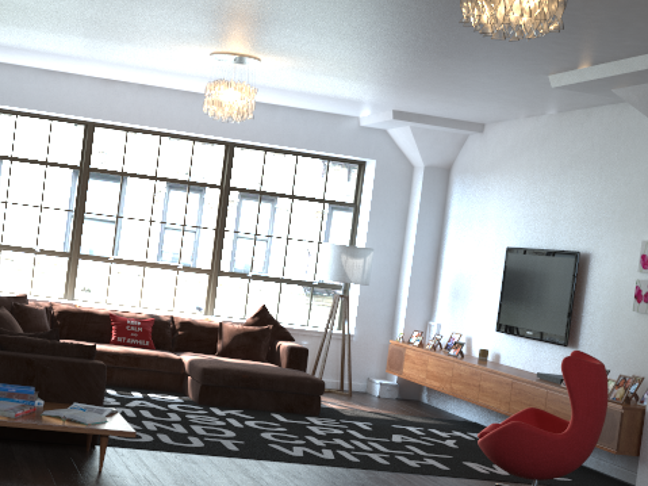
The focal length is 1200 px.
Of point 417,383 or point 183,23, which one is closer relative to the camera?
point 183,23

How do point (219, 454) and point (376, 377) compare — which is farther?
point (376, 377)

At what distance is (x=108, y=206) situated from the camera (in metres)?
12.8

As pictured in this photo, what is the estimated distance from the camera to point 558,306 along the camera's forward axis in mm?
10634

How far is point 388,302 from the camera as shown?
13465 millimetres

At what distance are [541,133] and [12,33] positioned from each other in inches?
194

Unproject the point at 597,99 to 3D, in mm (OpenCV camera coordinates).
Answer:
(2235, -1178, 10215)

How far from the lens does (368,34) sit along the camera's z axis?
332 inches

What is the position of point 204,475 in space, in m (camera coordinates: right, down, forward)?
(-0.73, 1.43, 7.28)

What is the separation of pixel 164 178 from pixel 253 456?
17.9 ft

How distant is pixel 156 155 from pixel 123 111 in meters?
0.71

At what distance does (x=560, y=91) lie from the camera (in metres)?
10.00

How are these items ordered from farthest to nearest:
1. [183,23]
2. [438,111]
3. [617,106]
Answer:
1. [438,111]
2. [617,106]
3. [183,23]

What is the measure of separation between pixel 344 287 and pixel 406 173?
1448 millimetres

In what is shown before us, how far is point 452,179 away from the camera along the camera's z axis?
1322 cm

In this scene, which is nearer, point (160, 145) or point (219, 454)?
point (219, 454)

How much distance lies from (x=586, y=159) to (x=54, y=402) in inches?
209

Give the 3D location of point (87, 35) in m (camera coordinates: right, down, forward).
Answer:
(-1.95, -1.71, 9.80)

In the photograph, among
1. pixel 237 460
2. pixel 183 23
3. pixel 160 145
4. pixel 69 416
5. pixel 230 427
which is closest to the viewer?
pixel 69 416

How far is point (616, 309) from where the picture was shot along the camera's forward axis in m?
9.92

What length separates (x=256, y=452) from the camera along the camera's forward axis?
328 inches

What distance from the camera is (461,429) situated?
440 inches

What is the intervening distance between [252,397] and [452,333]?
273cm
